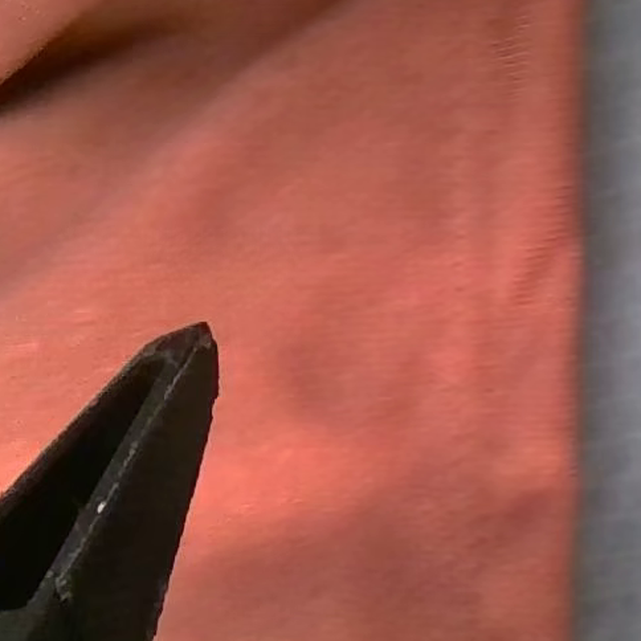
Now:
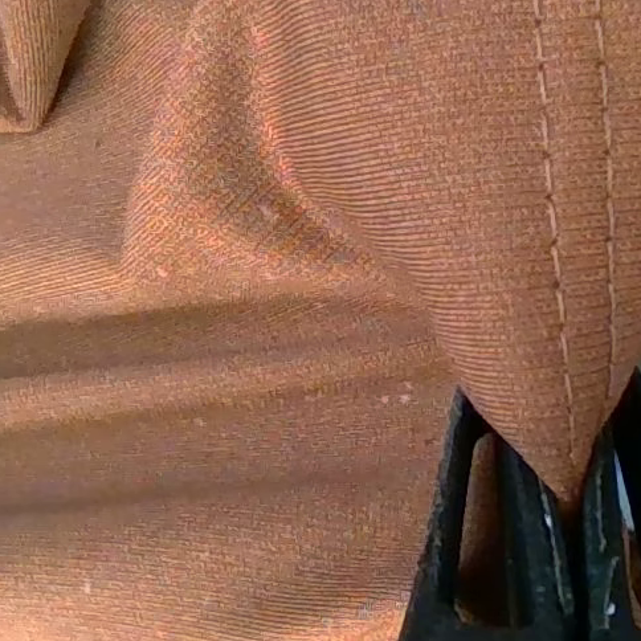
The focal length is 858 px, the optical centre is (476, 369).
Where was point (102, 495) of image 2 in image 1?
out of view
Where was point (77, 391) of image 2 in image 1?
out of view
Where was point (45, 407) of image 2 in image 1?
out of view
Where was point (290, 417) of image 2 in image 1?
out of view
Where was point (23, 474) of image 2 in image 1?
out of view
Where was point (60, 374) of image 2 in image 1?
out of view
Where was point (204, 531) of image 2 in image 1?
out of view
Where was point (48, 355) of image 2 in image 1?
out of view
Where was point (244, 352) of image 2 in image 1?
out of view
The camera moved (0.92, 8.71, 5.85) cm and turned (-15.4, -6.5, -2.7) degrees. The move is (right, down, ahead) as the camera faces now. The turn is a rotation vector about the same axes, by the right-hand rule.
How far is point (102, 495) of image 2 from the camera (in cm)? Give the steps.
Match in image 1: out of view, so can't triangulate
Depth ~ 17.5 cm
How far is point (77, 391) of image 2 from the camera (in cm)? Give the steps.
Match in image 1: out of view, so can't triangulate
Depth ~ 17.8 cm
